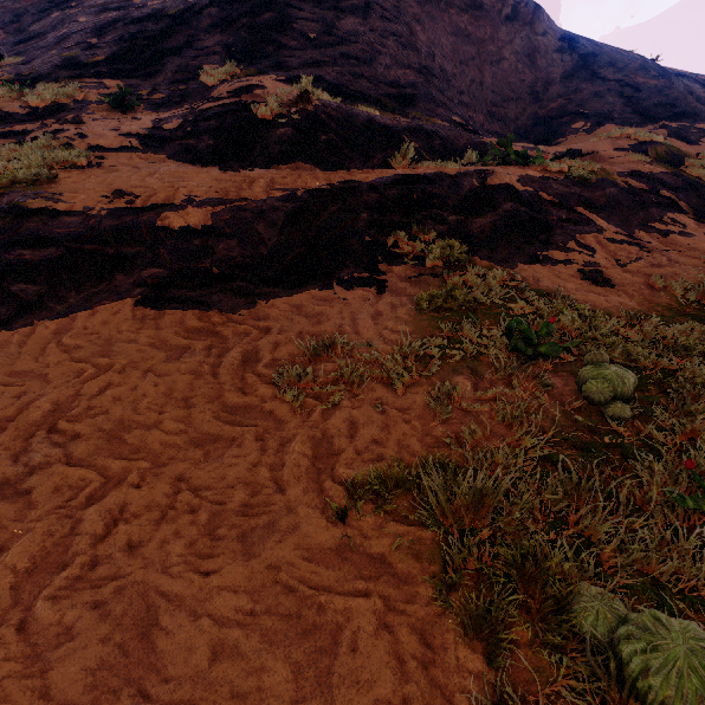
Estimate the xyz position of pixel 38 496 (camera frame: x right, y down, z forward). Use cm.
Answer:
(-170, 78, 207)

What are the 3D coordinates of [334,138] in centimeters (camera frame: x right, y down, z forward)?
(-35, -417, 748)

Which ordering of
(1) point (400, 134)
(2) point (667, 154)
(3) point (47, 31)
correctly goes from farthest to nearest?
(3) point (47, 31) > (2) point (667, 154) > (1) point (400, 134)

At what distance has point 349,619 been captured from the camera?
56.5 inches

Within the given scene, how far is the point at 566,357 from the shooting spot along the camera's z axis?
3315mm

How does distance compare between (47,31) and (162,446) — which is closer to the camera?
(162,446)

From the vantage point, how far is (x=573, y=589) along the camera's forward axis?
4.53 ft

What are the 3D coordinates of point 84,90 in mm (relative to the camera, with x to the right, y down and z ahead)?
(-6262, -6123, 9085)

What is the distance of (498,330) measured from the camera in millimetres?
3719

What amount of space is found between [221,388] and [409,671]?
2.29m

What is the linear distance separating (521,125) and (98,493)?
17.2m

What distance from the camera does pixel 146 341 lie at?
3607 millimetres

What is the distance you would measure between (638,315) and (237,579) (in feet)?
14.8

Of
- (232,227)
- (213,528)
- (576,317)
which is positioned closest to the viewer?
(213,528)

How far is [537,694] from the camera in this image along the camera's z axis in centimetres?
118

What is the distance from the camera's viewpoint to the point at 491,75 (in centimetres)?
1447

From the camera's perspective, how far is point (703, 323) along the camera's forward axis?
4092 millimetres

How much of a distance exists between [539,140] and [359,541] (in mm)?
16299

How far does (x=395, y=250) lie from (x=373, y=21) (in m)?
11.5

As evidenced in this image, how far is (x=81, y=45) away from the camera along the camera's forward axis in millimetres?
11191

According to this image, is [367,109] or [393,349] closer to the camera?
[393,349]

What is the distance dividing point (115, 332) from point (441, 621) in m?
3.75

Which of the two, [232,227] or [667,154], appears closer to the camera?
[232,227]
